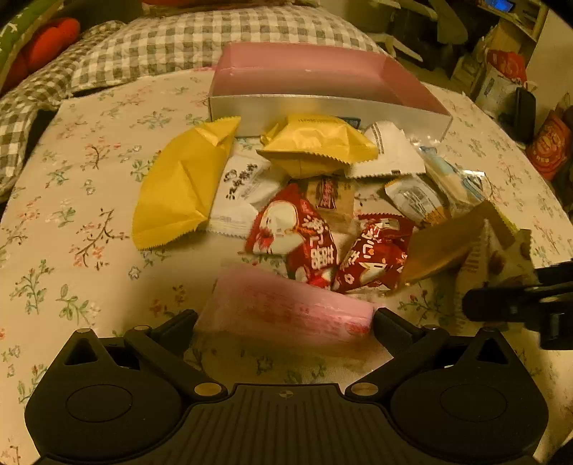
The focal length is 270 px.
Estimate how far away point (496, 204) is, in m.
0.226
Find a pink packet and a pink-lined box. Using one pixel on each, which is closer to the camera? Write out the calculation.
Pink packet: at (253, 302), depth ≈ 13.1 cm
Pink-lined box: at (261, 83), depth ≈ 30.4 cm
Compare the depths: 13.1 < 30.4
Answer: pink packet
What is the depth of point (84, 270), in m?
0.152
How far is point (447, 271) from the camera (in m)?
0.175
